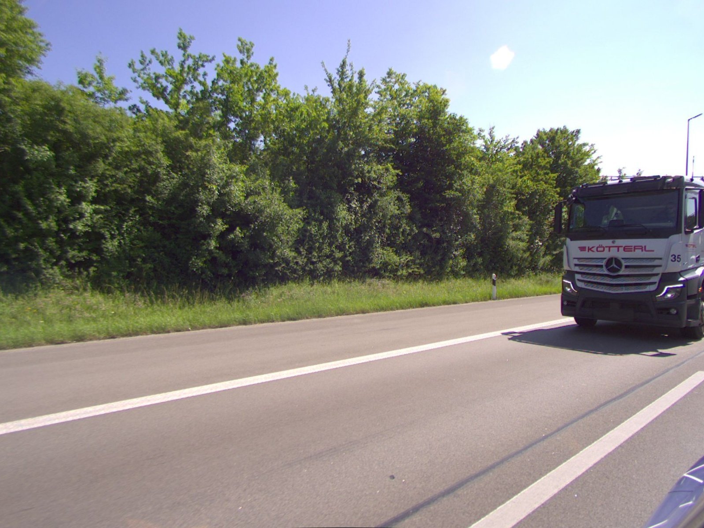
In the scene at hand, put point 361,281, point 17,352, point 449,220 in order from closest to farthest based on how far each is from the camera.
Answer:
point 17,352 → point 361,281 → point 449,220

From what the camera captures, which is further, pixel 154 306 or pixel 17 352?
pixel 154 306

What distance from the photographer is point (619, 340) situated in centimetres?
834

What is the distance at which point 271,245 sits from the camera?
48.9 feet

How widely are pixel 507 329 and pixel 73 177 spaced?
11.6m

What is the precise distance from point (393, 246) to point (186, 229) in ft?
31.7

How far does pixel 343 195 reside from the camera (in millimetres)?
19870

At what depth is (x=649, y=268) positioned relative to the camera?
28.2 feet

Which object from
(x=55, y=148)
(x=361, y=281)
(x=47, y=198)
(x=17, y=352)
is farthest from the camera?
(x=361, y=281)

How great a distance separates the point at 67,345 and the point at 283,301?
5309 millimetres

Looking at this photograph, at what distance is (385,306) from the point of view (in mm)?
13765

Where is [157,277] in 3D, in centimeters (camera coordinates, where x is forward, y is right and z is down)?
(1291, -579, 40)

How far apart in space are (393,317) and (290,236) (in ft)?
18.3

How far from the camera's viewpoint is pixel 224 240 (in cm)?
1348

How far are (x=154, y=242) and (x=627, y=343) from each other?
12064 millimetres

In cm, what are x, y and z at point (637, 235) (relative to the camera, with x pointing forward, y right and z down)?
(875, 567, -55)

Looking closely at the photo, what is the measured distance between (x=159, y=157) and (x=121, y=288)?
3.80 metres

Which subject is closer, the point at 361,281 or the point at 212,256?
the point at 212,256

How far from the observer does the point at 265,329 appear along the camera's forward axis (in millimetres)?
9704

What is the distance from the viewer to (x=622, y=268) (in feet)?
29.6

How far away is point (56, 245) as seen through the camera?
36.0 ft

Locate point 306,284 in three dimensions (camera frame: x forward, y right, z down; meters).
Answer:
(15.78, -1.67, 0.69)
